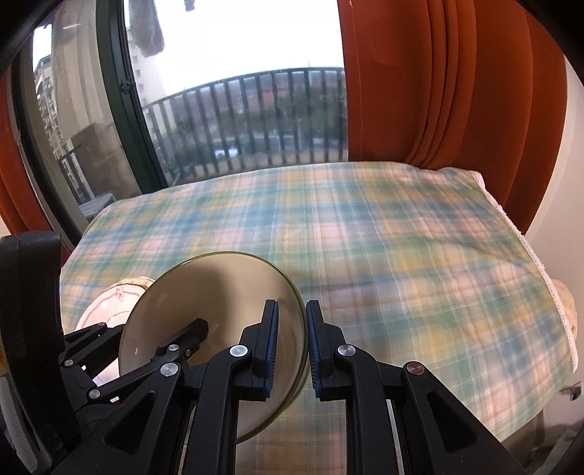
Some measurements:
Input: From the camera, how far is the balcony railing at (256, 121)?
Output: ~59.9 cm.
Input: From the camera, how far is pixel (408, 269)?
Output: ~29.3 cm.
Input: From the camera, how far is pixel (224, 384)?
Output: ~6.0 cm.
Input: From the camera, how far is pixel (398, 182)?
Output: ~45.6 cm.
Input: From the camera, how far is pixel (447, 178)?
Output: ~46.1 cm.
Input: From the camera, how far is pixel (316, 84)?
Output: ~50.5 cm.
